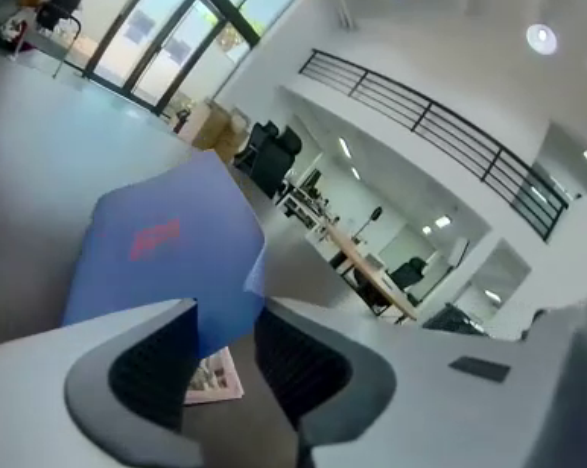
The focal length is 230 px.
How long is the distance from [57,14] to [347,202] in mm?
8577

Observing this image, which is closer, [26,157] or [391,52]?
[26,157]

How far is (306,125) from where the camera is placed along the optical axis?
7.021 m

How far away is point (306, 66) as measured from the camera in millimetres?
5029

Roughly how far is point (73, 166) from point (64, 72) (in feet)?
12.822

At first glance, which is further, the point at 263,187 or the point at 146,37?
the point at 146,37

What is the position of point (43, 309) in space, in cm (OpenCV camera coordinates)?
(-16.3, 6.4, 9.9)

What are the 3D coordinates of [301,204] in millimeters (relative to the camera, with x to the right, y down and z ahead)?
(188, -621, 4960)

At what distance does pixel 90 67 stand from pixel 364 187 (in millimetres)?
8127

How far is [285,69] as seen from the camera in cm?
481.5

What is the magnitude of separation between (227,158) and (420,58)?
4829 mm

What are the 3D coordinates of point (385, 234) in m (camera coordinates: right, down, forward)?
(3.055, 0.080, 7.870)

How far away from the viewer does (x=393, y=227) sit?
7.787 metres

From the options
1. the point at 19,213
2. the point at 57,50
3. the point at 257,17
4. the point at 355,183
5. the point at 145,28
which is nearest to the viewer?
the point at 19,213

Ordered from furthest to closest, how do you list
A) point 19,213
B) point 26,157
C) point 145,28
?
1. point 145,28
2. point 26,157
3. point 19,213

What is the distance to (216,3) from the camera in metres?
2.782

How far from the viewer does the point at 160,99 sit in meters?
3.512

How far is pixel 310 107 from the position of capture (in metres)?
5.568

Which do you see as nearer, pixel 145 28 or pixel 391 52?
pixel 145 28

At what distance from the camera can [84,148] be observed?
0.235 m

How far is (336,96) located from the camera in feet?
15.367

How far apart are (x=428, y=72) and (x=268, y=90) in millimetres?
3671

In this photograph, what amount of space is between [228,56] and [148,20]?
1.945 m
